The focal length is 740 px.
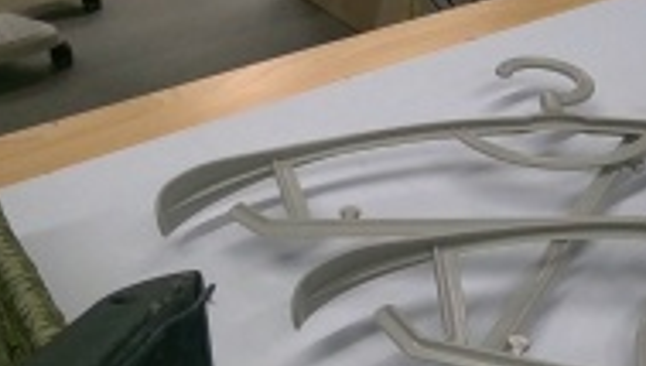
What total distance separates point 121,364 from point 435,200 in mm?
340

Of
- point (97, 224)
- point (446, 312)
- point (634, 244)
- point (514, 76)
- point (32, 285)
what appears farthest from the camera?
point (514, 76)

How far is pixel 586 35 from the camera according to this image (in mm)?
570

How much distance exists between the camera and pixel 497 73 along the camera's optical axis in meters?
0.51

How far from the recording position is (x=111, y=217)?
413 mm

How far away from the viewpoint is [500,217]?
0.39 metres

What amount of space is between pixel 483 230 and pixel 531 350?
0.07m

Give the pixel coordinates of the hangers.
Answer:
(582, 316)

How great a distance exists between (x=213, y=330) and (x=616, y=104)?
30.9 centimetres

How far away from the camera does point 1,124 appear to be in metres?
1.69

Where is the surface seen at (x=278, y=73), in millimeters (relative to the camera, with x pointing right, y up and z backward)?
(-30, 80, -580)

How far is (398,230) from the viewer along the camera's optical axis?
0.37 meters

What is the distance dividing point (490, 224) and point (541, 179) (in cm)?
7.4

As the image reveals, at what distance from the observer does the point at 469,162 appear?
0.43 meters

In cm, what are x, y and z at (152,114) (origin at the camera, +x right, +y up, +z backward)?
(-11.2, 4.5, -53.8)

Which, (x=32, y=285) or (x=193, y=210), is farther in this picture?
(x=193, y=210)

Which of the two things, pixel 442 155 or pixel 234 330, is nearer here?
pixel 234 330

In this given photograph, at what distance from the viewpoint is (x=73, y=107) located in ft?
5.70
